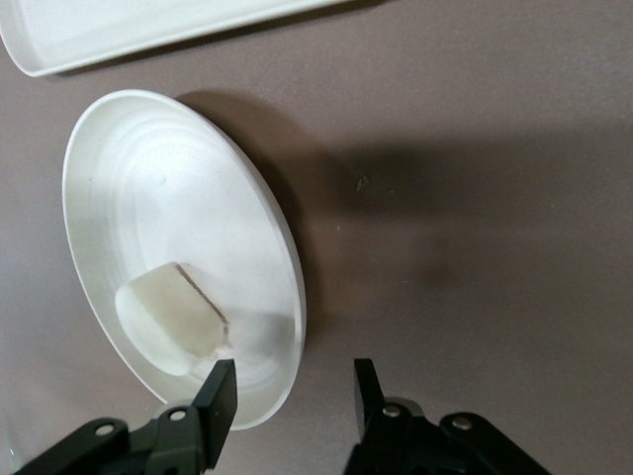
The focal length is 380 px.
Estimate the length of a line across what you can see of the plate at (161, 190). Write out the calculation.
Real span ≈ 18.3 cm
Edge pixels: (105, 96), (266, 419)
Apparent span = √((266 - 105)² + (419 - 96)²) = 361 px
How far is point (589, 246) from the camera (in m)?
0.125
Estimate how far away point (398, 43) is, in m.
0.139
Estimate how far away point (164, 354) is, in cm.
21.4
